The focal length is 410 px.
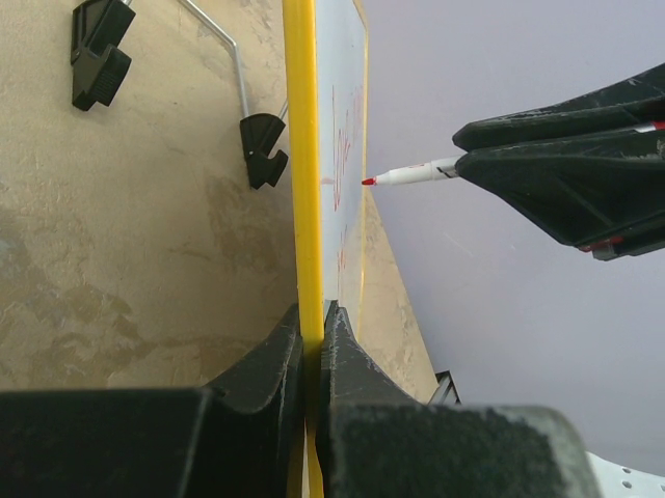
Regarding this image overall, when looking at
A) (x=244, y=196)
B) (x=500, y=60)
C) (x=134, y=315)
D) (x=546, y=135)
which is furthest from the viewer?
(x=500, y=60)

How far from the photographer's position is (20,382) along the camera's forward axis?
0.16 metres

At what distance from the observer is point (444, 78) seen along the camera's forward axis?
63.5cm

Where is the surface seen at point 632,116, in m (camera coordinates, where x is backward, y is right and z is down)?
(-0.171, 0.125, -0.058)

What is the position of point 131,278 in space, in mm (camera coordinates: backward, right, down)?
(-220, -113, 14)

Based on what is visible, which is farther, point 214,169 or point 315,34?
point 214,169

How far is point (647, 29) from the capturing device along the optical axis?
1.729 ft

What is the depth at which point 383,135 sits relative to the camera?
26.74 inches

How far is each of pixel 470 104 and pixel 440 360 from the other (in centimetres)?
41.0

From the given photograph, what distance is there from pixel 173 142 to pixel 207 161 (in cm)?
3.2

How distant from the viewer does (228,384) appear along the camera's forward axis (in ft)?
0.24

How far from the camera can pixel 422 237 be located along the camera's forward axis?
2.180ft

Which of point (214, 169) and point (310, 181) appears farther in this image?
point (214, 169)

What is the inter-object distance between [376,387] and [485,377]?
2.051 ft

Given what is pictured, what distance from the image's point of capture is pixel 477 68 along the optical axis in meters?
0.61

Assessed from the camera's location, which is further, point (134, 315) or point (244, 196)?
point (244, 196)

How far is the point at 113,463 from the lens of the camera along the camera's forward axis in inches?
1.21

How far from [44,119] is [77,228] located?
0.199ft

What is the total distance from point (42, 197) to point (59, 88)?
7.1 cm

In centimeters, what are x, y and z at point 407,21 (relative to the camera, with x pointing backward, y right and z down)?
(-65.2, 11.1, -37.6)

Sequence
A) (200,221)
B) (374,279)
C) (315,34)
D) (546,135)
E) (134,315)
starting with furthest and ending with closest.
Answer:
(374,279)
(200,221)
(134,315)
(546,135)
(315,34)

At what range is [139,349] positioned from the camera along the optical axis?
209 mm

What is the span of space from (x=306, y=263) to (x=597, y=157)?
135 millimetres
